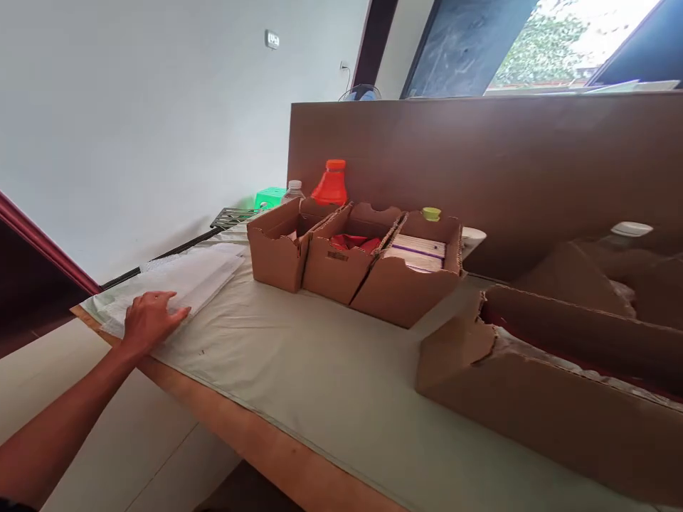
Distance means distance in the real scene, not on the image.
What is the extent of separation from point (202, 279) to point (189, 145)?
1.738m

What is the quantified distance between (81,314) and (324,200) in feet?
2.032

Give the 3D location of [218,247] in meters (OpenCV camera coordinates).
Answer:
(-0.330, -0.031, 0.551)

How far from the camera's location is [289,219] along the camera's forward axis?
1.675 ft

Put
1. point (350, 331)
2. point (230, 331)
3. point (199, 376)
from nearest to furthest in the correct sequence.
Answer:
1. point (199, 376)
2. point (230, 331)
3. point (350, 331)

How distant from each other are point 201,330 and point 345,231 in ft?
1.458

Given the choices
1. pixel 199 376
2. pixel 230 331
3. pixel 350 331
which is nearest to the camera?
pixel 199 376

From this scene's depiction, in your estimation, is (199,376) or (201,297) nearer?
(199,376)

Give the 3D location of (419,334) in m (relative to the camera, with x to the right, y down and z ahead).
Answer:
(0.131, 0.187, 0.469)

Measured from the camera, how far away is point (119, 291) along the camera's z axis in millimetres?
377

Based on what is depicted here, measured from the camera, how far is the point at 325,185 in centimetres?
53.1

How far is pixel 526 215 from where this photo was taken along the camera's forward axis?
0.959 m

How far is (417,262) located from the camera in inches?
18.48

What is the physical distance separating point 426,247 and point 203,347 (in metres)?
0.494

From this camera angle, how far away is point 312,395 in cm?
32.1

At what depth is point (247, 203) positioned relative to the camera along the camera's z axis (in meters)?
1.539

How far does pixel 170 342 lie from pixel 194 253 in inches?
12.12

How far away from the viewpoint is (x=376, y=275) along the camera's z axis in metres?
0.400

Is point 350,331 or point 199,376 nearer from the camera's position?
point 199,376

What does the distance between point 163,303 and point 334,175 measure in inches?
19.35

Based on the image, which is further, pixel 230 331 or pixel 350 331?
pixel 350 331

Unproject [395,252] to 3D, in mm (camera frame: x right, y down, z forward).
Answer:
(95, -9, 483)

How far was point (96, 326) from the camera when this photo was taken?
0.309 m
